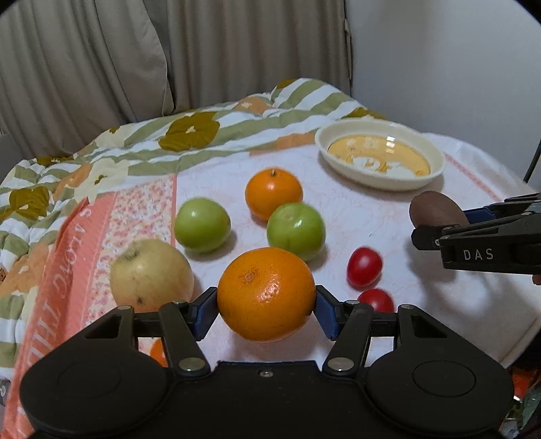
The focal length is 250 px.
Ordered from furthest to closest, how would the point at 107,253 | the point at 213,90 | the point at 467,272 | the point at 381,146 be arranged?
the point at 213,90 → the point at 381,146 → the point at 107,253 → the point at 467,272

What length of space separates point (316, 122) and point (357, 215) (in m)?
0.67

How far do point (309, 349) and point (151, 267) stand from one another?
133 mm

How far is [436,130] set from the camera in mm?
835

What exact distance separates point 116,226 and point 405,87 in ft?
4.05

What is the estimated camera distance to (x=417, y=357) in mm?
57

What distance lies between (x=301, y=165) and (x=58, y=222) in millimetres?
828

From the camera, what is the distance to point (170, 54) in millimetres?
940

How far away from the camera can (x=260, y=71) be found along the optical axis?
3.927 ft

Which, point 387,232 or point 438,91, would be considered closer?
point 387,232

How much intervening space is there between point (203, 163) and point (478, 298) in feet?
2.44

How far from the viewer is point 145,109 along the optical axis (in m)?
1.06

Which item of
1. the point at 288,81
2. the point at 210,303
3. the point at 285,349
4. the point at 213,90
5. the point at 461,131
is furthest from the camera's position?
the point at 213,90

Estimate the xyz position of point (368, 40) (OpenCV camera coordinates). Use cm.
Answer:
(53.6, -102.3, 94.8)

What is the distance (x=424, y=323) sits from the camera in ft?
0.27

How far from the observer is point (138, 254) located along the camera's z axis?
0.18 metres

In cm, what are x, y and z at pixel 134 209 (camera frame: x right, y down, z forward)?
(-19.0, -3.7, 32.6)

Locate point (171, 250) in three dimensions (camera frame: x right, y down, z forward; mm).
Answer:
(-77, 13, 195)

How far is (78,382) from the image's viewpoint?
0.04 m

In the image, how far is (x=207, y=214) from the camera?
0.23m

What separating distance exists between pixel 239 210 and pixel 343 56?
1.39 meters

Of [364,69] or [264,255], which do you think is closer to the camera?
[264,255]
